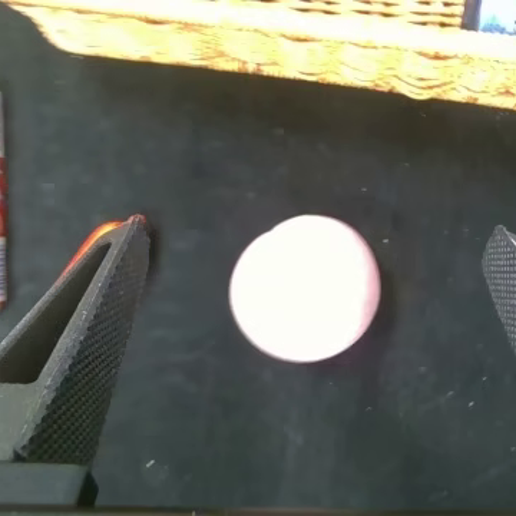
breadth of the egg at pixel (306, 287) (cm) = 7
depth at the egg at pixel (306, 287) (cm) = 21
